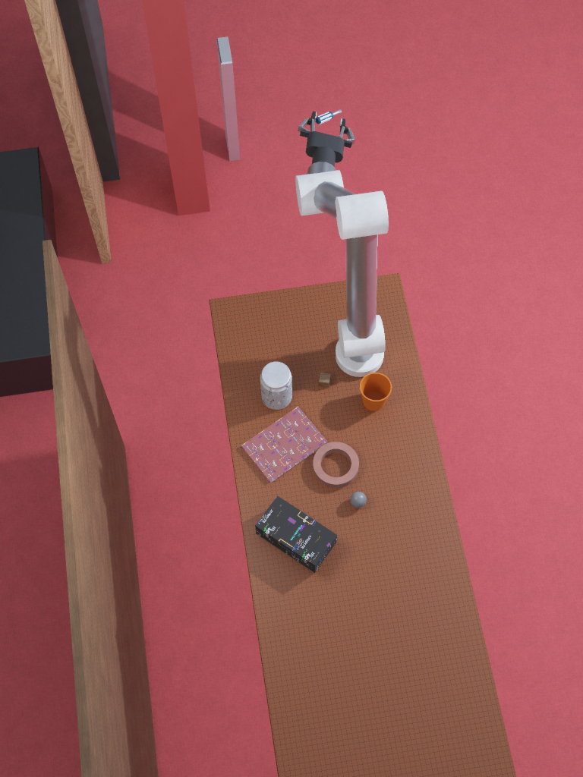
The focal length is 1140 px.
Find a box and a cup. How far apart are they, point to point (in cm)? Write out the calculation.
Box: pixel (296, 534), depth ≈ 270.4 cm
Cup: pixel (375, 390), depth ≈ 292.4 cm
Gap in the image plane ≈ 39.8 cm
Depth gap = 292.4 - 270.4 = 22.0 cm
Total distance = sqrt(gap in the image plane^2 + depth gap^2) = sqrt(39.8^2 + 22.0^2) = 45.5 cm
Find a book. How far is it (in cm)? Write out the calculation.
Pixel: (284, 444)
Edge pixels: (256, 464), (312, 424)
Size in the image = sqrt((312 - 256)^2 + (464 - 424)^2) = 69 px
Physical size ≈ 17.7 cm
Depth = focal length * physical size / size in the image = 1140 * 17.7 / 69 = 292.4 cm
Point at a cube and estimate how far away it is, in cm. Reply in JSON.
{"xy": [324, 379], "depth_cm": 291.8}
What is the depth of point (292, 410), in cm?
289.8
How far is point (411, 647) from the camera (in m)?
2.645
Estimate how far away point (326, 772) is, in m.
2.527
